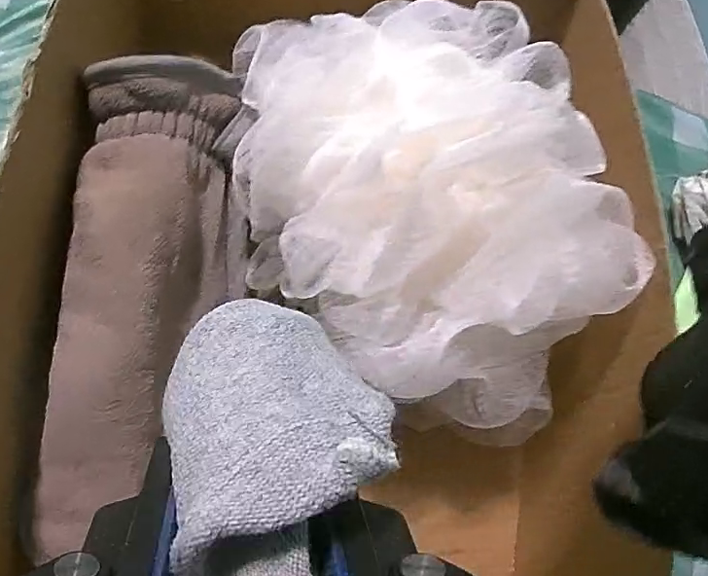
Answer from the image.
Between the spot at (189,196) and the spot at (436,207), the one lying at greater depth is the spot at (189,196).
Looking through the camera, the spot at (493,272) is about 17.9 cm away.
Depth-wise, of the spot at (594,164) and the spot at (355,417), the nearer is the spot at (355,417).
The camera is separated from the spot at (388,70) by 19.2 cm.
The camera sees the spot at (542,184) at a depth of 16.9 cm.
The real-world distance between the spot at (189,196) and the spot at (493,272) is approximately 11.1 cm.
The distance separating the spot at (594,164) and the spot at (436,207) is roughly 5.6 cm.
